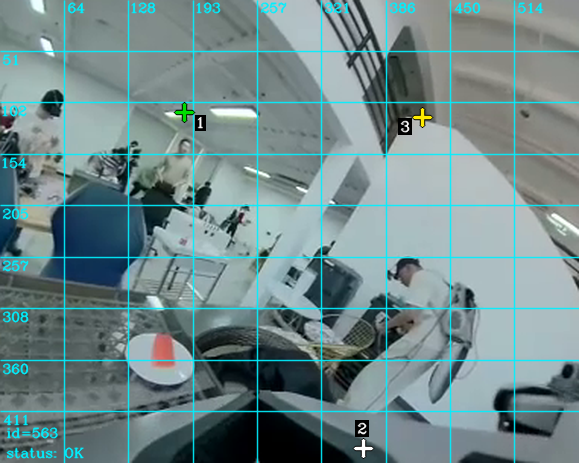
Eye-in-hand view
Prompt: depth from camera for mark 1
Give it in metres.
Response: ~4.61 m

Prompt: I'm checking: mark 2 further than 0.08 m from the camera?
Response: no

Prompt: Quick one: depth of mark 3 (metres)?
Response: ~5.15 m

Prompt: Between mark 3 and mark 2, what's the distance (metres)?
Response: ~6.65 m

